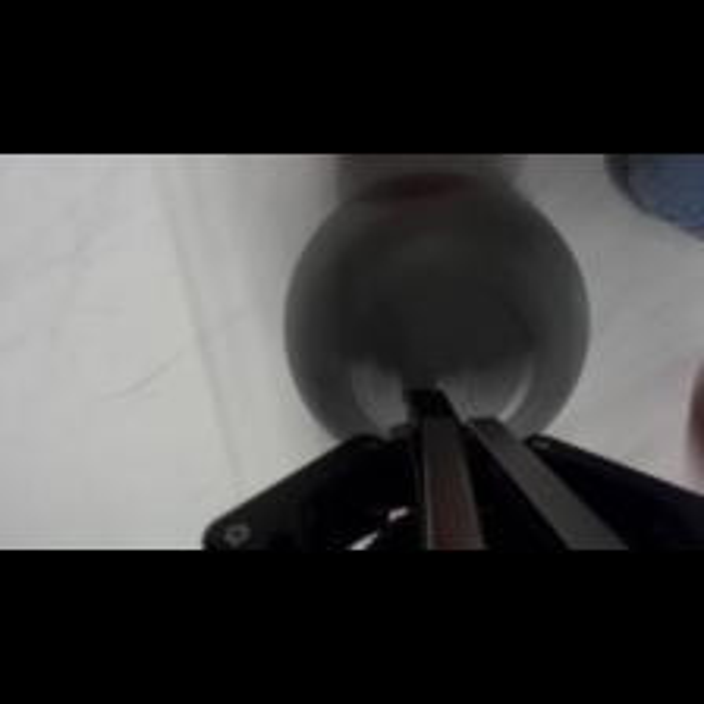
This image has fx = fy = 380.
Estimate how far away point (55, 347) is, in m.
0.252
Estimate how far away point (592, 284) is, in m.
0.220
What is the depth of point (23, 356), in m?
0.256
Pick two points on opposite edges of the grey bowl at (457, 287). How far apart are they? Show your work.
Actual size ≈ 14.8 cm
Edges: (286, 309), (585, 304)
Size in the image = √((585 - 286)² + (309 - 304)²) = 299 px
